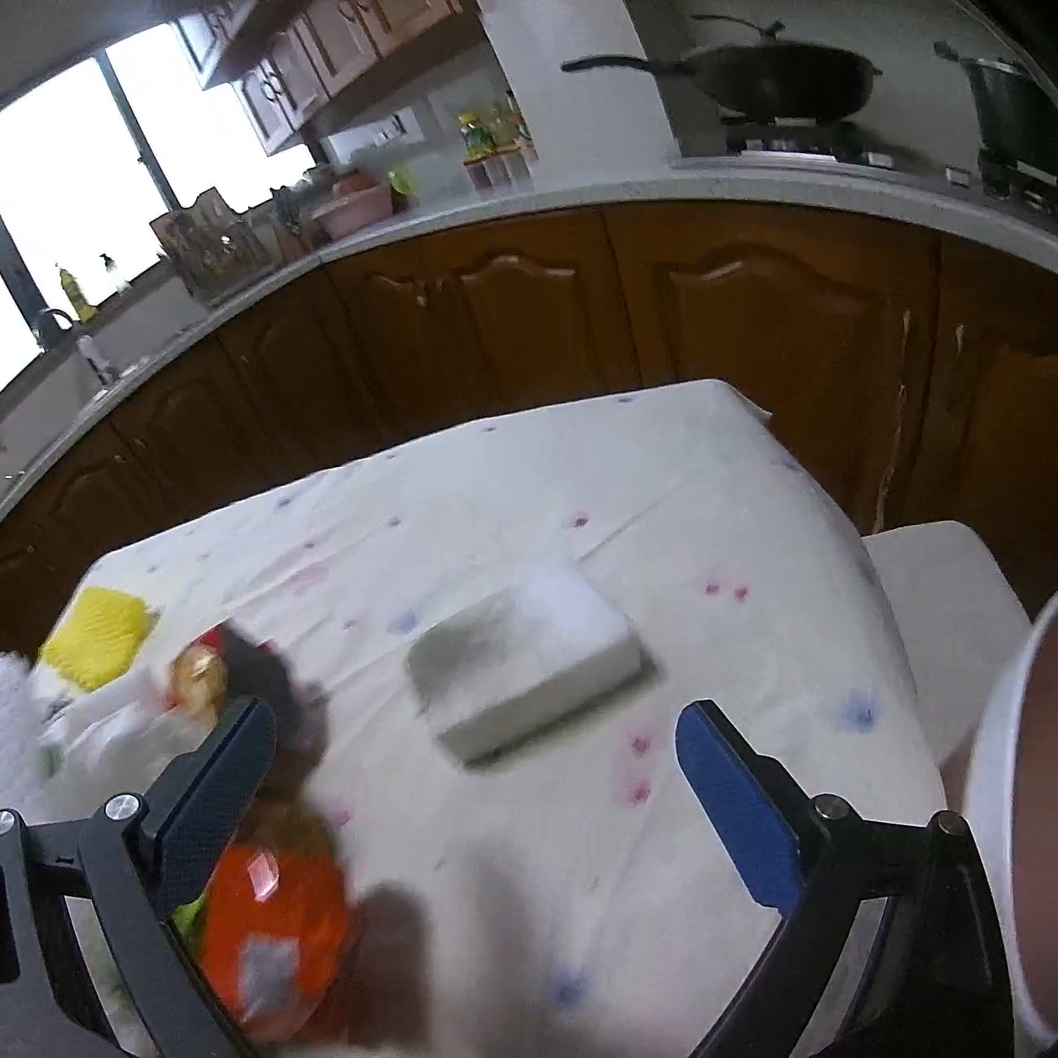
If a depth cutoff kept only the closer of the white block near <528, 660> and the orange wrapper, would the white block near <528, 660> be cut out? yes
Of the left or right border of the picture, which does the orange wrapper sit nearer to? left
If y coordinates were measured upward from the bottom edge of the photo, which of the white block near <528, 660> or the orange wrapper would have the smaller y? the orange wrapper
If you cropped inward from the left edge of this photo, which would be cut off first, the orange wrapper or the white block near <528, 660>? the orange wrapper
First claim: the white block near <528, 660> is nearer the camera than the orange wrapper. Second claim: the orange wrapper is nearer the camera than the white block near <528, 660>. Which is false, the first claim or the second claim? the first claim
